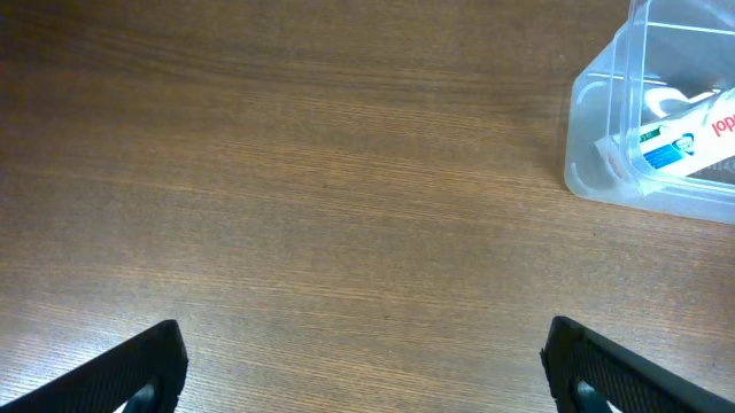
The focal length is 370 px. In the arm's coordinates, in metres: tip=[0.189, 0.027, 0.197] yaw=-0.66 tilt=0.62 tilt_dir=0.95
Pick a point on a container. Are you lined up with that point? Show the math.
Container: pixel (662, 69)
Spot straight below the gripper: (374, 291)
Offset right in the image ≈ 0.233 m
Offset up in the image ≈ 0.181 m
Image right, in the arm's axes = (cos(yaw), sin(yaw)) = (cos(-0.66), sin(-0.66)) = (0.790, -0.613)
Image up, in the arm's axes = (-sin(yaw), cos(yaw)) = (0.613, 0.790)
Move = offset right * image right + offset up * image up = 0.233 * (0.790, -0.613) + 0.181 * (0.613, 0.790) = (0.295, 0.000) m
Target = tip + move = (0.189, 0.027) + (0.295, 0.000) = (0.484, 0.027) m
Distance to move = sqrt(0.295^2 + 0.000^2) = 0.295 m
Lined up (within 0.02 m)? 0.295 >= 0.02, so no
